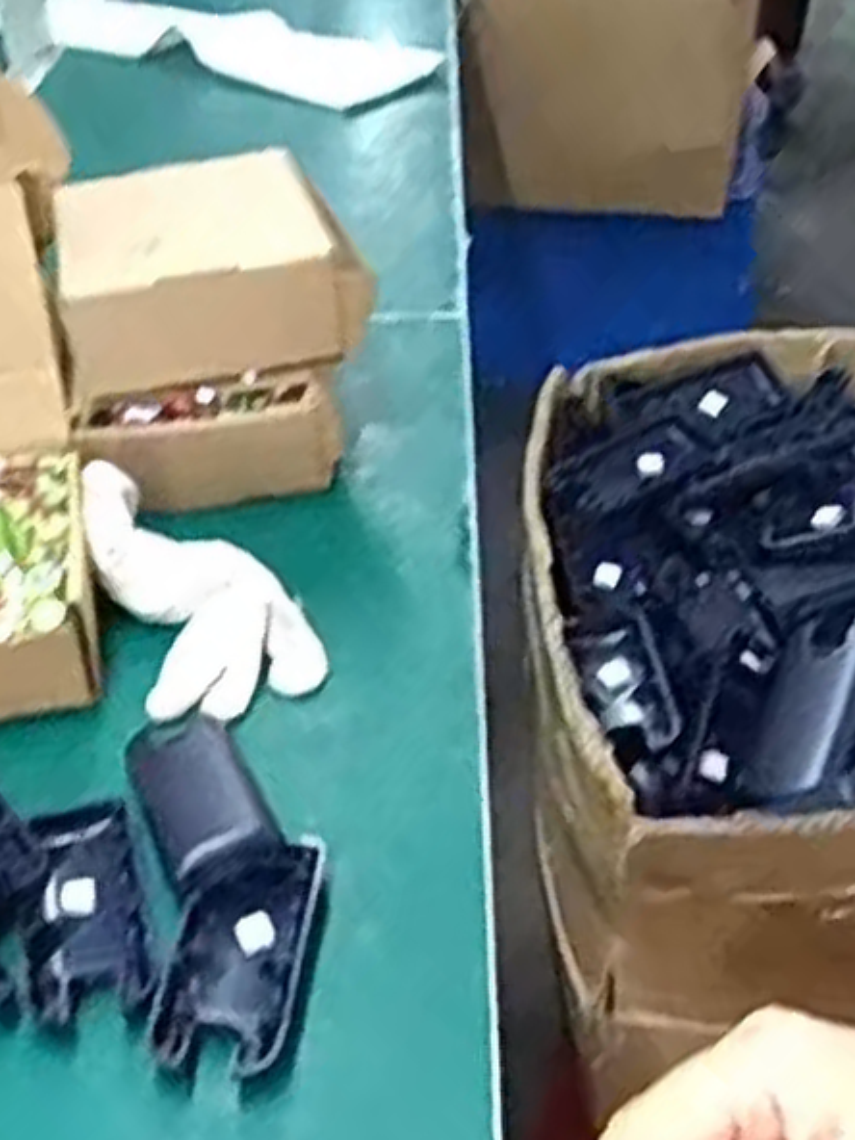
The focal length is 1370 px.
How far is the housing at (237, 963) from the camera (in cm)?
47.4
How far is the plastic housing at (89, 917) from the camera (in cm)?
49.2
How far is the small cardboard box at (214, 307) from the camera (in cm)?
69.6
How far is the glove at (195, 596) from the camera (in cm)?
59.0
